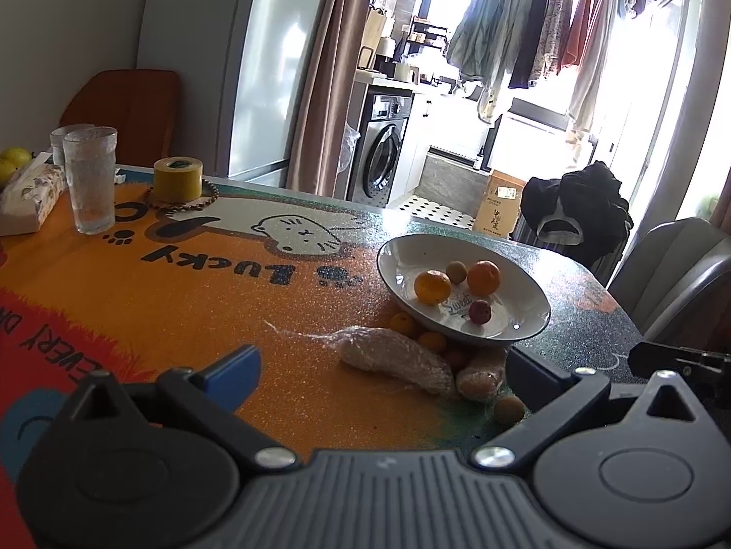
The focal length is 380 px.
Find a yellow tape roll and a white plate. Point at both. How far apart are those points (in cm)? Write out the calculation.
Yellow tape roll: pixel (178, 178), depth ≈ 48.1 cm
White plate: pixel (521, 298), depth ≈ 42.9 cm
Gap in the image plane ≈ 49.3 cm
Depth gap = 48.1 − 42.9 = 5.2 cm
Total distance = √(gap in the image plane² + depth gap²) = √(49.3² + 5.2²) = 49.6 cm
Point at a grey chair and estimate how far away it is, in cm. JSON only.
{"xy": [677, 270], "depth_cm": 88.1}
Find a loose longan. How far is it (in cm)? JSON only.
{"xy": [508, 409], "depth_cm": 27.8}
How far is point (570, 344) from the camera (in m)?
0.41
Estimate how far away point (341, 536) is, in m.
0.04
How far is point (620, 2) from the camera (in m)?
1.50
